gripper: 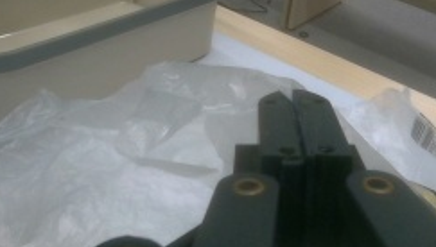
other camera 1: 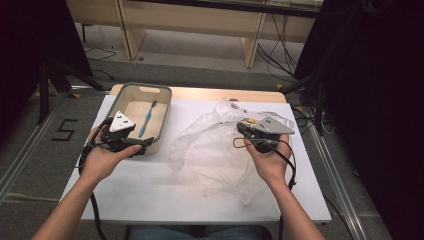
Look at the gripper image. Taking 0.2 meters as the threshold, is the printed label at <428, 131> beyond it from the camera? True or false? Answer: true
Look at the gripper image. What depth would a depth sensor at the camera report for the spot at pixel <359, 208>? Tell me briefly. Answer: Roughly 0.063 meters.
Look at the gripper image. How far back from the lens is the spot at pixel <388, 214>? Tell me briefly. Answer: Roughly 0.060 meters.
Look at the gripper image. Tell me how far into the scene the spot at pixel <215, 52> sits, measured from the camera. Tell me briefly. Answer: 0.471 meters from the camera.
